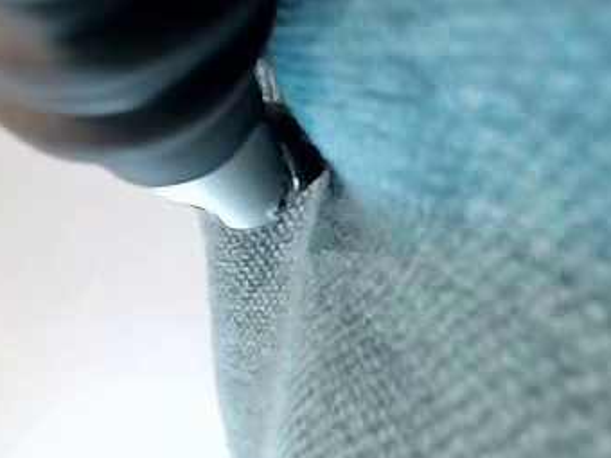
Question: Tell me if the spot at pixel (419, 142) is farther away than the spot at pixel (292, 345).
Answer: nope

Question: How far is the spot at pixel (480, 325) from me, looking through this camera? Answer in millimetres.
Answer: Roughly 73 millimetres from the viewpoint.

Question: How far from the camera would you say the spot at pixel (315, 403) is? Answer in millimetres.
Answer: Approximately 95 millimetres.

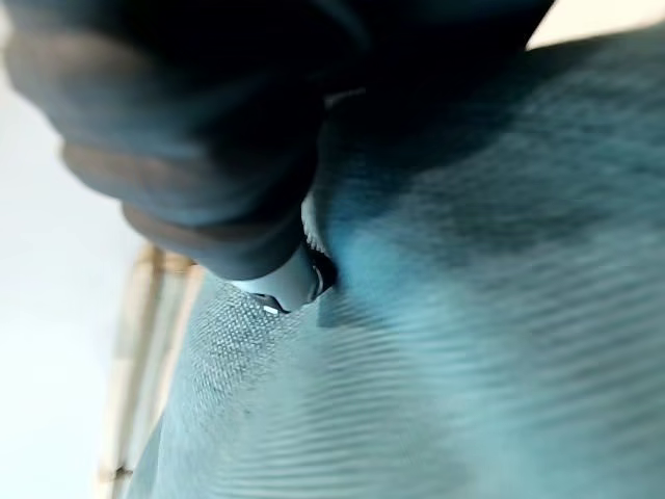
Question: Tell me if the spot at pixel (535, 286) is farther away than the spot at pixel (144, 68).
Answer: yep

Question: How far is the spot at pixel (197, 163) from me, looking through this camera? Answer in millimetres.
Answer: Roughly 56 millimetres from the viewpoint.

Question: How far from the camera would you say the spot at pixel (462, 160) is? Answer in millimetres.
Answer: Approximately 77 millimetres.

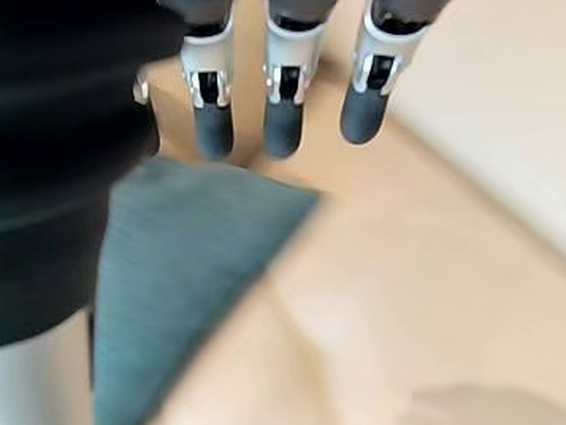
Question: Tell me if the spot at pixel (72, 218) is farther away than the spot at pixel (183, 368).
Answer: nope

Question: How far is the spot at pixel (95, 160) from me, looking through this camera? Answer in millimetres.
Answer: Roughly 58 millimetres from the viewpoint.

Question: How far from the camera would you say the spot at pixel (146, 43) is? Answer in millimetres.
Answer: Approximately 60 millimetres.

